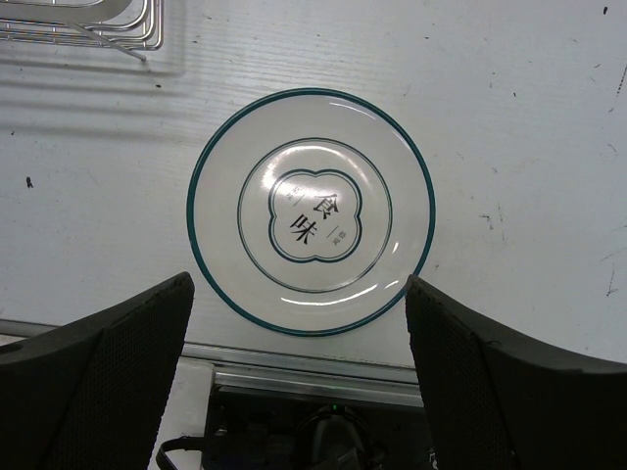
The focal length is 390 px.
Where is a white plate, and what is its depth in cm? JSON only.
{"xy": [312, 200], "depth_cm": 28.9}
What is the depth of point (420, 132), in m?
0.292
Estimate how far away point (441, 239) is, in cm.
30.0
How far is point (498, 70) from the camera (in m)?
0.291
